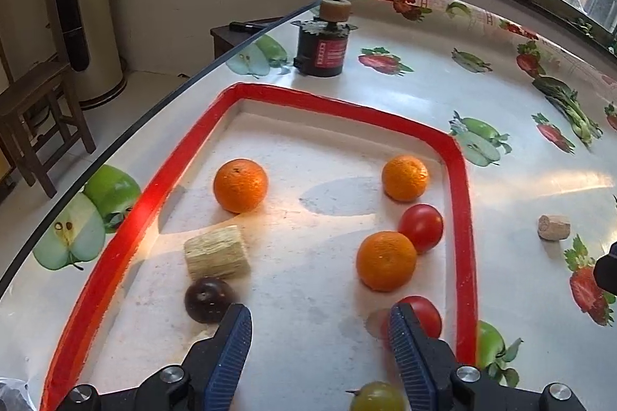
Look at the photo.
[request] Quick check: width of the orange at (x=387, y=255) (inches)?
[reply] 1.4 inches
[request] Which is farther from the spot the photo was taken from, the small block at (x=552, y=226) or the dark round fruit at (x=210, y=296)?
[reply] the small block
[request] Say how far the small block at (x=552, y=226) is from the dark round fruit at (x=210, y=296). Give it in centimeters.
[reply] 26.9 centimeters
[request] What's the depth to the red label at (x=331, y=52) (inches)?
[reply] 12.9 inches
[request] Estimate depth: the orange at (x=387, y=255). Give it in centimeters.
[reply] 17.8 centimeters
